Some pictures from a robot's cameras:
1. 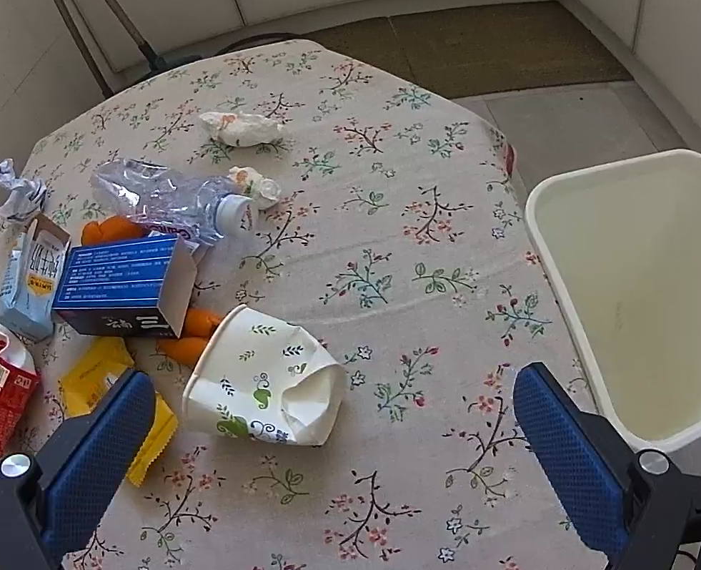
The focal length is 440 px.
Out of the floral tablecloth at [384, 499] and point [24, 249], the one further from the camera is point [24, 249].
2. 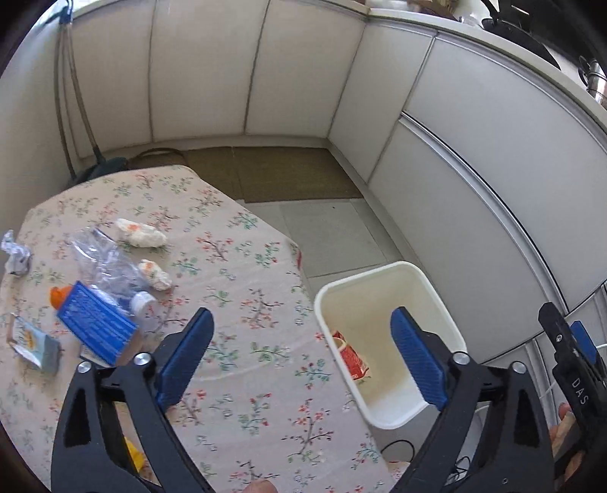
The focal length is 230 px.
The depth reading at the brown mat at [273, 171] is 0.91 m.
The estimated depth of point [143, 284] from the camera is 0.22 m.
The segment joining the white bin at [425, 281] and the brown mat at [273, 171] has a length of 0.73 m.
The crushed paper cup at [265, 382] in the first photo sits 0.25 m from the camera.
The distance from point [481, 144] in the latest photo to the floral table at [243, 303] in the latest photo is 0.60 m.
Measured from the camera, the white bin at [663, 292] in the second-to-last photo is 0.41 m away.
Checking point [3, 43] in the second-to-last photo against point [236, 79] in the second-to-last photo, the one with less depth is point [236, 79] in the second-to-last photo.
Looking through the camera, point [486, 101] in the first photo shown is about 0.76 m away.
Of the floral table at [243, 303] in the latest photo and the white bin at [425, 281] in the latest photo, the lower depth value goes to the floral table.
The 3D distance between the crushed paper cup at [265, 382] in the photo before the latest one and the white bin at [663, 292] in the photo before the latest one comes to 0.44 m.
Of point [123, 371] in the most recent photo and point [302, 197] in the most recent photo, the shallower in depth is point [123, 371] in the most recent photo.
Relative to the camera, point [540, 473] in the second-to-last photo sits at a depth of 0.22 m.
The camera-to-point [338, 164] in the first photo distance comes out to 0.37 m.
